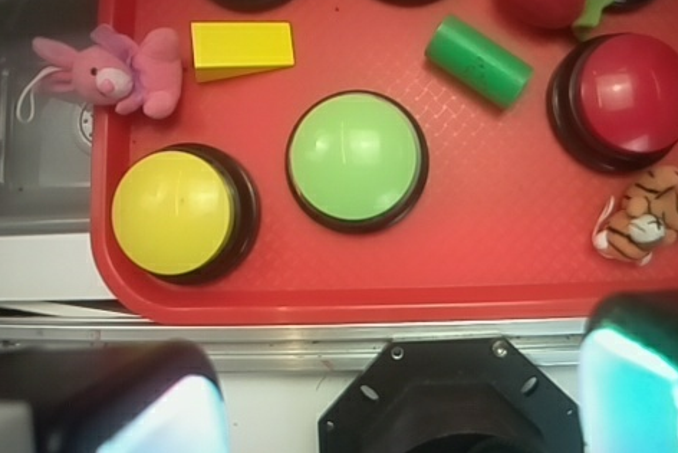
Taking its longest dimension, the green cylinder measures about two inches.
Relative to the camera, the green cylinder sits at a depth of eleven inches.
The real-world width of the green cylinder is close to one inch.
